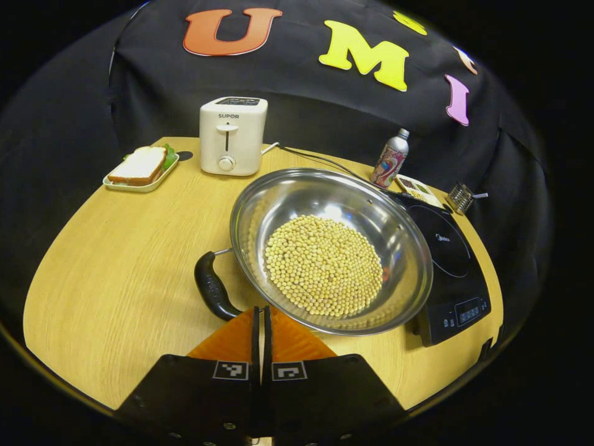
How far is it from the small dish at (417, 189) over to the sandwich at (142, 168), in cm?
70.4 cm
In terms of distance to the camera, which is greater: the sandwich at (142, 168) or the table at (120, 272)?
The sandwich
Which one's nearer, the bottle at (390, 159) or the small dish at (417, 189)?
The bottle
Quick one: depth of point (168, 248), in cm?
21.7 cm
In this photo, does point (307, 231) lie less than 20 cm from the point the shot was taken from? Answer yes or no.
No
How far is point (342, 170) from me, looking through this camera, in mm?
507 mm
